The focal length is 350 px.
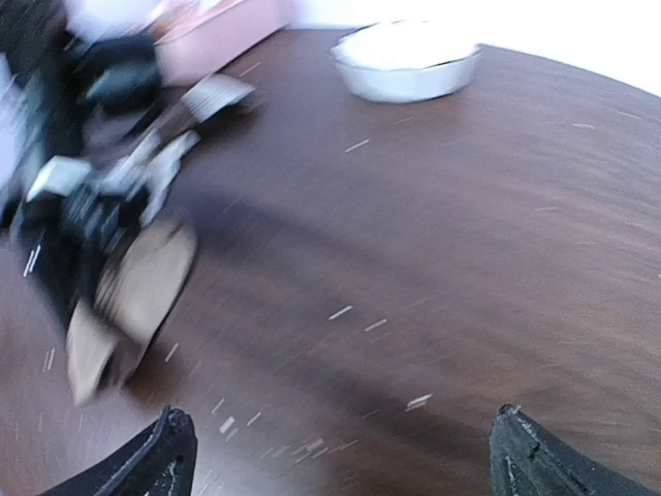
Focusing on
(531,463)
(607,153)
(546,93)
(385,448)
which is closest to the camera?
(531,463)

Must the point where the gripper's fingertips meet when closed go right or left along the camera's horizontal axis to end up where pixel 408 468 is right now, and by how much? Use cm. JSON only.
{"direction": "right", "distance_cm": 3.3}

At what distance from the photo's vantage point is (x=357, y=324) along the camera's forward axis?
190 mm

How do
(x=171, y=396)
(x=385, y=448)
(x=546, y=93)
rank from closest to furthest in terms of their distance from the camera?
1. (x=385, y=448)
2. (x=171, y=396)
3. (x=546, y=93)

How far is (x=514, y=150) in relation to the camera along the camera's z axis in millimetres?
256

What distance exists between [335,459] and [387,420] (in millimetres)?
32

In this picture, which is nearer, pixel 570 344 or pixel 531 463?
pixel 531 463

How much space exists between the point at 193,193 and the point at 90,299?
4.97 inches

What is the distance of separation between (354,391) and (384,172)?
161 mm

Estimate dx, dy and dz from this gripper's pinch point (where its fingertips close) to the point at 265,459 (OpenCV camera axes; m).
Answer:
(-0.037, 0.053, 0.060)

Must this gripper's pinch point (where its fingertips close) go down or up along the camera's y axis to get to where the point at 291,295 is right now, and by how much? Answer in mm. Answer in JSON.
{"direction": "up", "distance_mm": 25}

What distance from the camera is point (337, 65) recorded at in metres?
0.387

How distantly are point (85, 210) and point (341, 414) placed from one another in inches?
7.99

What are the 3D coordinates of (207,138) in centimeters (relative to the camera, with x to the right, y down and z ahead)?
(-13.2, -10.9, 33.2)

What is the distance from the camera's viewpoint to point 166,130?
0.323m

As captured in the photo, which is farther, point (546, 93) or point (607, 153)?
point (546, 93)

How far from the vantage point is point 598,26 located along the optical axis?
30.3 centimetres

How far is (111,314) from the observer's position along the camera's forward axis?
8.62 inches

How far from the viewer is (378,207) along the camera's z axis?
239 millimetres

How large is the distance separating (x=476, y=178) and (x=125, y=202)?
0.264 metres

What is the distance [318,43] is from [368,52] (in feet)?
0.500

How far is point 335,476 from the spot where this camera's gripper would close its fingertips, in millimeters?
76

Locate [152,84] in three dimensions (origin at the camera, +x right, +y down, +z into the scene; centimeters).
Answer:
(-12.6, -11.1, 20.1)

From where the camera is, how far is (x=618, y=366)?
14.4 cm

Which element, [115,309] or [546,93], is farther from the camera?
[546,93]

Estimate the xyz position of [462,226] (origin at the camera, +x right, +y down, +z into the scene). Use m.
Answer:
(0.082, -0.012, 0.218)

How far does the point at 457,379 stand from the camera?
0.533 feet
